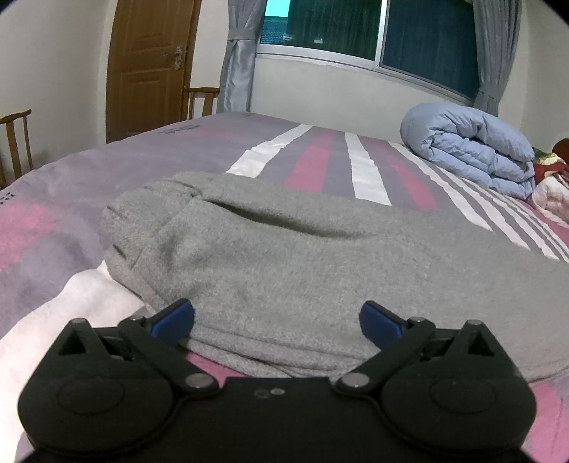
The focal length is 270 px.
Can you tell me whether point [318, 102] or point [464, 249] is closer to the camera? Point [464, 249].
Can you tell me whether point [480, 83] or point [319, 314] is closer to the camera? Point [319, 314].
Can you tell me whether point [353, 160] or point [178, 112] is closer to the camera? Point [353, 160].
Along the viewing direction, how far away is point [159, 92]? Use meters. 1.483 m.
